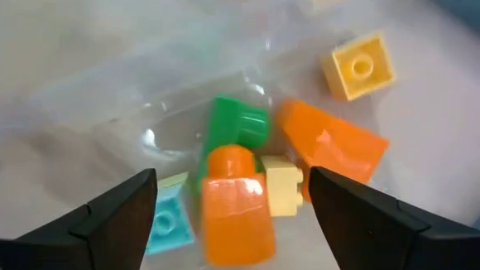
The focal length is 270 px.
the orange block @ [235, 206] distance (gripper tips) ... 3.9 centimeters.
